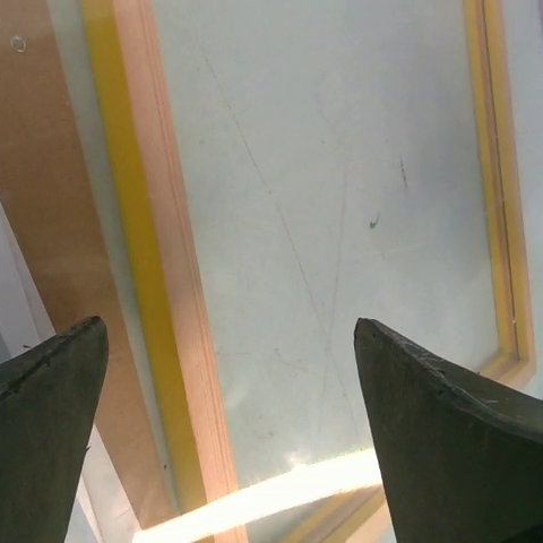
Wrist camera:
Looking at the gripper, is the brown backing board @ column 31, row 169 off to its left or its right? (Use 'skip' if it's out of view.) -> left
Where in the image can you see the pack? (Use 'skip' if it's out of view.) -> skip
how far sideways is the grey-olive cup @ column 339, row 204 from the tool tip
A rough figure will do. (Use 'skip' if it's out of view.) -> skip
